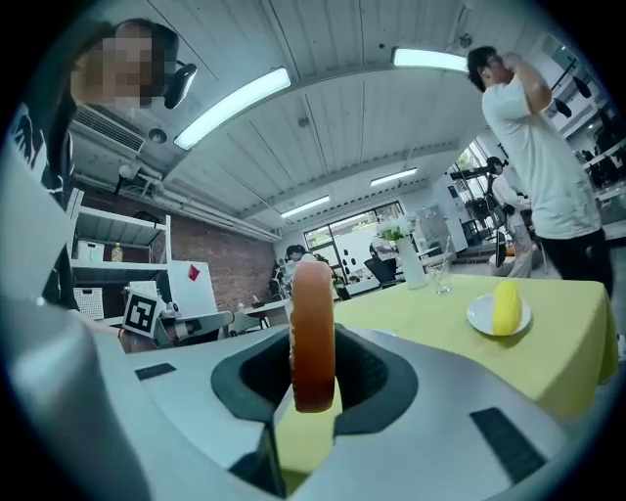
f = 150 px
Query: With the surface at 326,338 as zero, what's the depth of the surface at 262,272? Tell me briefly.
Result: About 13.1 feet.
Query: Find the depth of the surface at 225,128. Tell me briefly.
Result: Somewhere near 3.9 feet.
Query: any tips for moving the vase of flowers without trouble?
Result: keep it upright, grip it gently
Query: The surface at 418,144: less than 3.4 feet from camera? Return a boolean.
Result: false
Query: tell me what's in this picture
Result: a gripper holds an orange-brown item near a table with a yellow-green cloth, in a busy workshop-like room with a few people around.
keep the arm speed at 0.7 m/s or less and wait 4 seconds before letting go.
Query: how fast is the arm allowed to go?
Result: it can go up to 0.7 m/s.
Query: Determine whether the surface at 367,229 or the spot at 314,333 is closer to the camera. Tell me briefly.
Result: The spot at 314,333.
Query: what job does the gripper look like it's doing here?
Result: it seems to be picking up an item and moving it around by the table.
